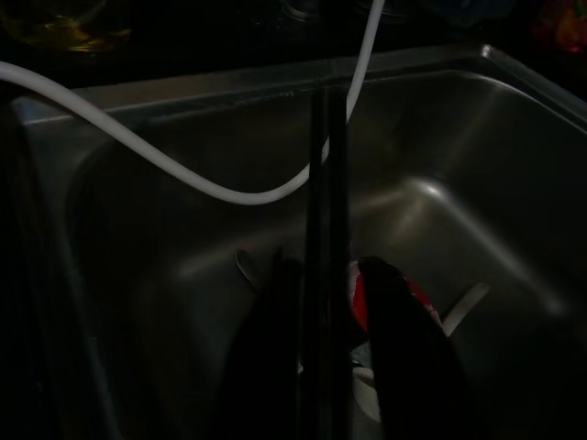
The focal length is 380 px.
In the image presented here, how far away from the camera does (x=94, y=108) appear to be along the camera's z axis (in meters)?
0.233

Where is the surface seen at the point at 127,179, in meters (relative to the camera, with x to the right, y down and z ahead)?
(-0.118, -0.028, 0.258)

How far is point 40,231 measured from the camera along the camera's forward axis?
0.183 metres

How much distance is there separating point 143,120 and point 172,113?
22 millimetres

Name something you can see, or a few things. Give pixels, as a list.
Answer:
- bowl [359,301]

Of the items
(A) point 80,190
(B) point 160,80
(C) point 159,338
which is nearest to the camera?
(A) point 80,190

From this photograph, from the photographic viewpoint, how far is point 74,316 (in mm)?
166

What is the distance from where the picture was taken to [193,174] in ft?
0.916

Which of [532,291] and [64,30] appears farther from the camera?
[532,291]

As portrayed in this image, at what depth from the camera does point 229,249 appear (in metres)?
0.409

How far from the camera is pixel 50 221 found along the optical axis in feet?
0.638

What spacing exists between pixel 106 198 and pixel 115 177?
1.6 cm

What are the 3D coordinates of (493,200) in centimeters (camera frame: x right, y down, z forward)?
(26.1, -2.5, 49.6)

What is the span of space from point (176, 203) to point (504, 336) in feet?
1.335

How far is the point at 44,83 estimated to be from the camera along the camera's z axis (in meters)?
0.217

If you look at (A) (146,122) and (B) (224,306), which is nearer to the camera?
(A) (146,122)

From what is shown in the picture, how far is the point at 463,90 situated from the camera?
1.471 ft

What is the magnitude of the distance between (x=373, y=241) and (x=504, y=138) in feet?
0.674
